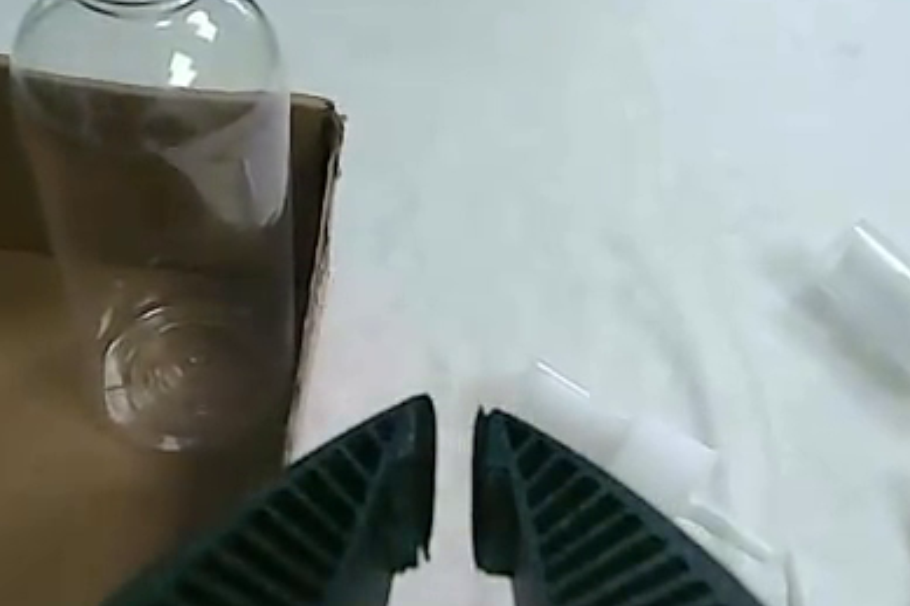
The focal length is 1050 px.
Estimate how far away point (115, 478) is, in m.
0.20
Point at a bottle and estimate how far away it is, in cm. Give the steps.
Pixel: (146, 83)
Edge pixels: (30, 165), (287, 159)
Size in the image = √((287 − 30)² + (165 − 159)²) = 257 px
Real size ≈ 3.9 cm
Distance = focal length × real size ÷ size in the image = 1050 × 3.9 ÷ 257 = 15.9 cm
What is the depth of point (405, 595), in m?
0.20
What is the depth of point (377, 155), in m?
0.28
